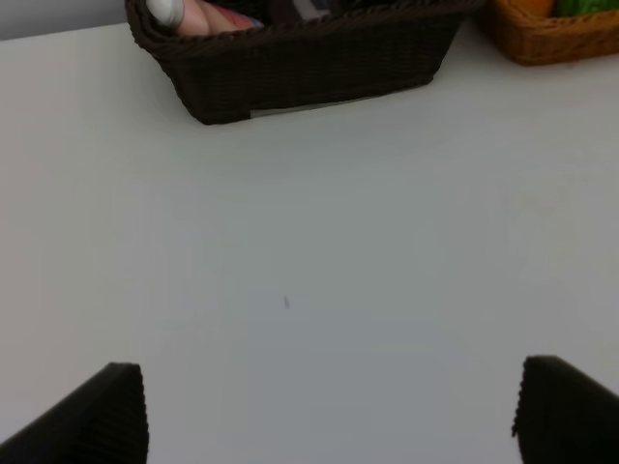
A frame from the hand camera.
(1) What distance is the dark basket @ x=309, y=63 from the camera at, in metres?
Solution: 0.49 m
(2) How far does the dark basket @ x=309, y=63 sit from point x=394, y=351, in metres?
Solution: 0.25 m
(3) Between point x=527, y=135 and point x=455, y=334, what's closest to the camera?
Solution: point x=455, y=334
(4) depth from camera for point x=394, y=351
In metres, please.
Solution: 0.40 m
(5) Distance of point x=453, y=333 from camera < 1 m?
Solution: yes
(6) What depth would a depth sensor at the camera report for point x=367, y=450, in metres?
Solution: 0.36 m
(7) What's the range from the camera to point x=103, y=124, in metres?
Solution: 0.54 m
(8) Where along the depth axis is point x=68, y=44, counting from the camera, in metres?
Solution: 0.61 m
